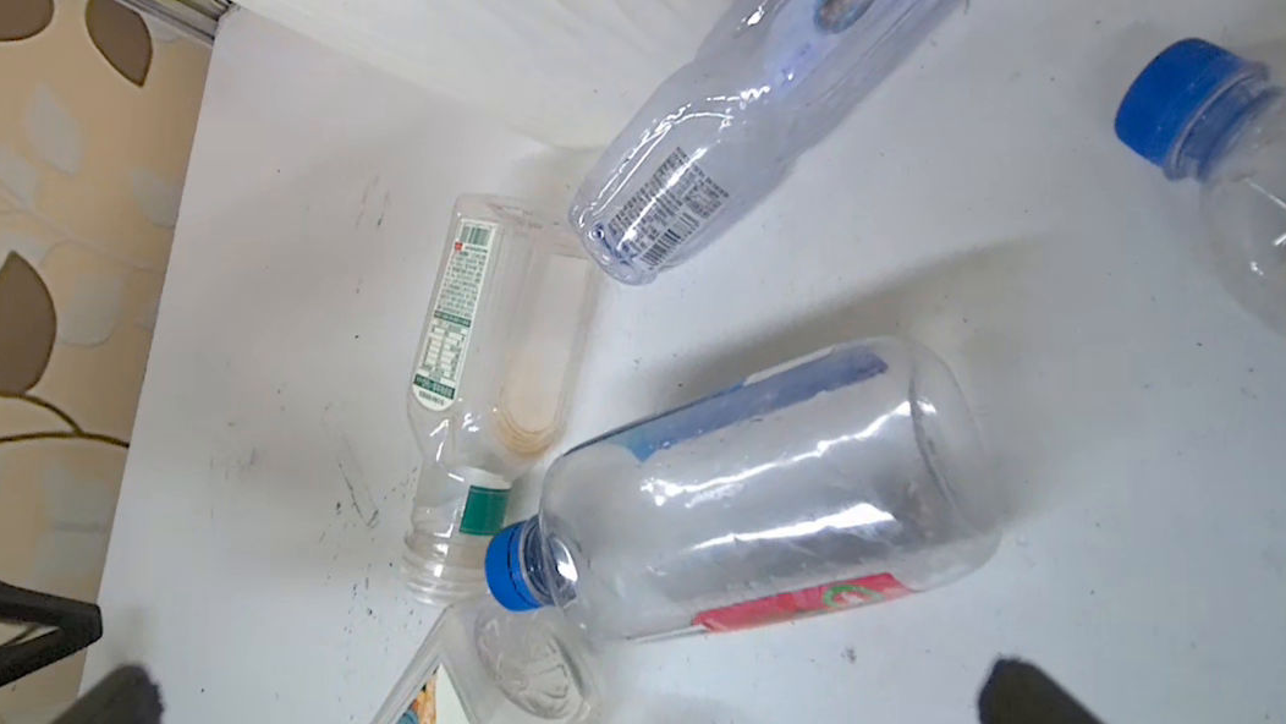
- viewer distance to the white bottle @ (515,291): 0.35 meters
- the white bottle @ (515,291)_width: 0.07 meters
